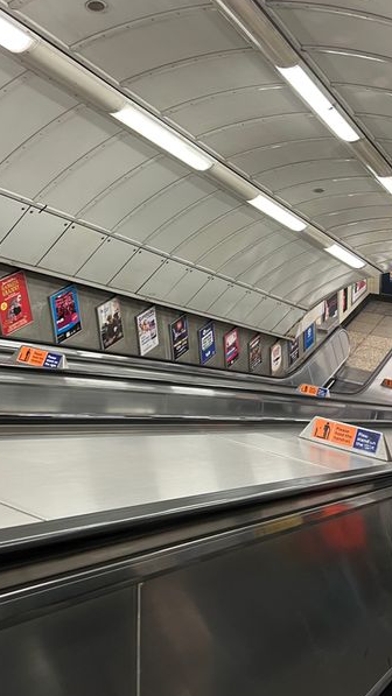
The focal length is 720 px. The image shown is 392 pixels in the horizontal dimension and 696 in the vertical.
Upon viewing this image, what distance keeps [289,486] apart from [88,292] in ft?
32.7

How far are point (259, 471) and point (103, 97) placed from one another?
5.02m

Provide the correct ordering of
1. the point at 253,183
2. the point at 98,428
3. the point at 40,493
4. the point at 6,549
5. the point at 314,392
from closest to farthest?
the point at 6,549, the point at 40,493, the point at 98,428, the point at 253,183, the point at 314,392

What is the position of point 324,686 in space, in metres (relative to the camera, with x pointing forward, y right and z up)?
(2.69, 0.46, -1.21)

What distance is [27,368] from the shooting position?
20.8 ft

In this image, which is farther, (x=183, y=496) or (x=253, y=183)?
(x=253, y=183)

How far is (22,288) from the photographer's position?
10.8 meters

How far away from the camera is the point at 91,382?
7110mm

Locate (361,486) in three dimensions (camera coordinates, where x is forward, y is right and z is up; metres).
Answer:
(3.48, 0.78, -0.65)

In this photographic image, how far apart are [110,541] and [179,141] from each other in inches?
292

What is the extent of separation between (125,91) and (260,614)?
626 centimetres

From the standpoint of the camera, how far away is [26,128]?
7.69 meters

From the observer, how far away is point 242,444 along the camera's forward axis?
176 inches

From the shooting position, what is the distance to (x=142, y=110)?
779 centimetres

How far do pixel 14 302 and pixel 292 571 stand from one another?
28.9 ft

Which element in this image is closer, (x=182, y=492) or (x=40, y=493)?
(x=40, y=493)

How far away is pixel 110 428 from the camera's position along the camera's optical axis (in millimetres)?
4281

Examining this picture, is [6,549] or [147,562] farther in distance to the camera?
[147,562]

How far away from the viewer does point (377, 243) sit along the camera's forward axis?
1633 centimetres

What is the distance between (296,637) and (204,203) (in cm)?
950

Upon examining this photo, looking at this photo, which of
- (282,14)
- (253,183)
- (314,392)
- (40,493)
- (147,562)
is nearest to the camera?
(147,562)

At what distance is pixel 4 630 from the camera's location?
147cm

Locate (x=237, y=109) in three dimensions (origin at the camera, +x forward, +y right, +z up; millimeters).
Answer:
(8216, 481, 2776)
